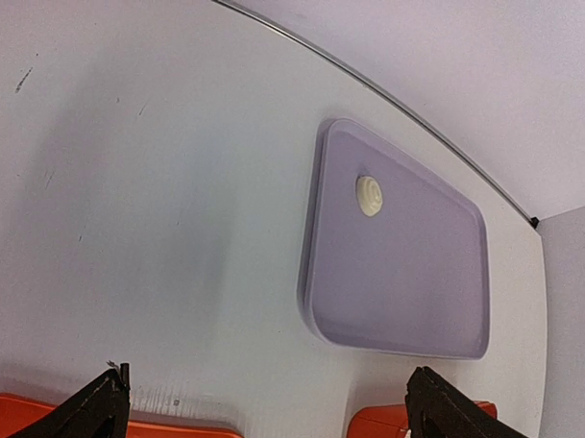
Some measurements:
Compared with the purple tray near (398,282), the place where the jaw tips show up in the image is lower.
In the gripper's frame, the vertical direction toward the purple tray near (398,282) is down.
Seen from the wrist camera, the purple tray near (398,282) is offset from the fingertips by 5 inches to the right.
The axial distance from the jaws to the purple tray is 8 inches.
